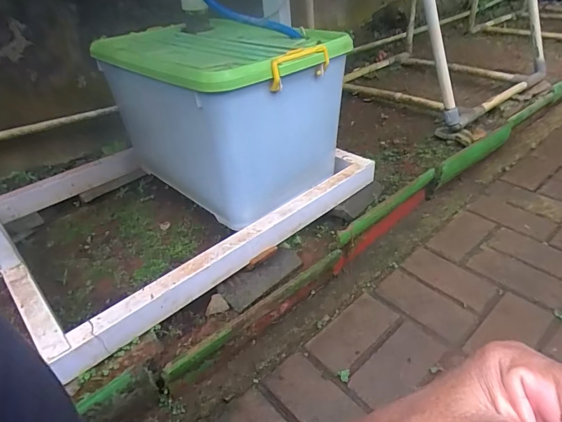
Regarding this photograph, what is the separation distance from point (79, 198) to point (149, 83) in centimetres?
42.1

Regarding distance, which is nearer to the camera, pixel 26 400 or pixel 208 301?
pixel 26 400

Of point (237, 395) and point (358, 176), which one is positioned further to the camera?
point (358, 176)

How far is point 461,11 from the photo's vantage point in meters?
2.142

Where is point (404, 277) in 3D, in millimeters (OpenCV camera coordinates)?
(291, 156, 885)

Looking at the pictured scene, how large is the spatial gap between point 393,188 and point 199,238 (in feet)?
1.769

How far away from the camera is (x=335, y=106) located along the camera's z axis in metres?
0.805

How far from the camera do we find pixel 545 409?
0.139m

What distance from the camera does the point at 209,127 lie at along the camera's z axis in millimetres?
733

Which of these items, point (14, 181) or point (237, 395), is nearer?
point (237, 395)

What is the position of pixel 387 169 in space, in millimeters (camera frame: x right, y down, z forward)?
(313, -121, 1112)

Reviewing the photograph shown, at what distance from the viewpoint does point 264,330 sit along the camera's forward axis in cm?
79.1

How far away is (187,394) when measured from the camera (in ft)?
2.243

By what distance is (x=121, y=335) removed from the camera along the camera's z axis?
605mm

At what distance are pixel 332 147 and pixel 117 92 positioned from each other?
0.545m

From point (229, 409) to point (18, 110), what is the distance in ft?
3.060

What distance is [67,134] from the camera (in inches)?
43.19

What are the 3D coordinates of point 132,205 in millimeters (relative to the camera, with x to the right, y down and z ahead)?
(-400, -16, 1013)

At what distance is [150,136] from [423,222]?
0.770 metres

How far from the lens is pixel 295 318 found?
0.812m

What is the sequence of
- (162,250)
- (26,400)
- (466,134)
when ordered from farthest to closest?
1. (466,134)
2. (162,250)
3. (26,400)

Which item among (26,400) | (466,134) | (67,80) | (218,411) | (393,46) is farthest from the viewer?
(393,46)

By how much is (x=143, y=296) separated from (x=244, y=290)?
201 millimetres
